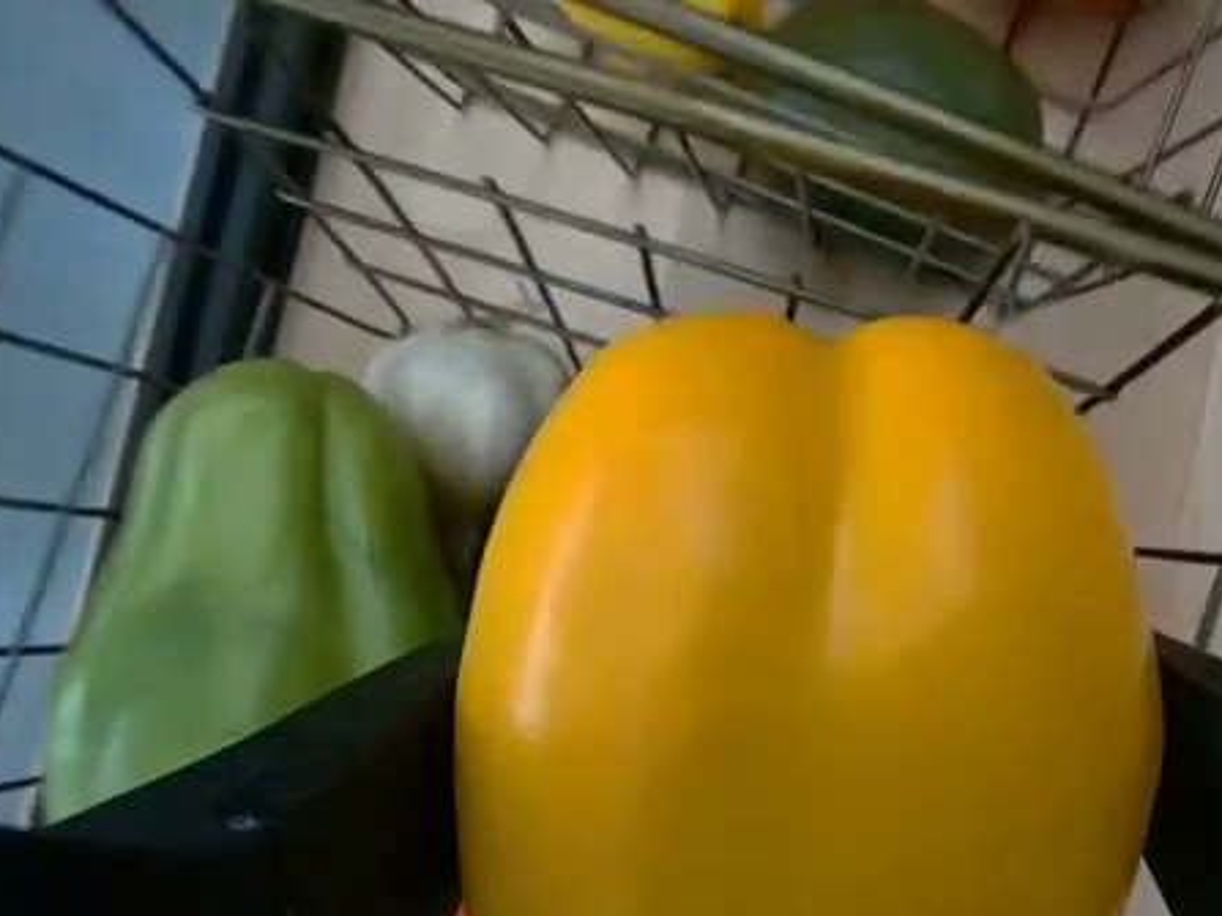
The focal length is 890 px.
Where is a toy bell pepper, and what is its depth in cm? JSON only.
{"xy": [813, 698], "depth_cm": 7.7}
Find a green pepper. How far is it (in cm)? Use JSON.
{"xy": [272, 589], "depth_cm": 14.8}
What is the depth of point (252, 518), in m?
0.152
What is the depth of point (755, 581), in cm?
7.7
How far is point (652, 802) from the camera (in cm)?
7.6
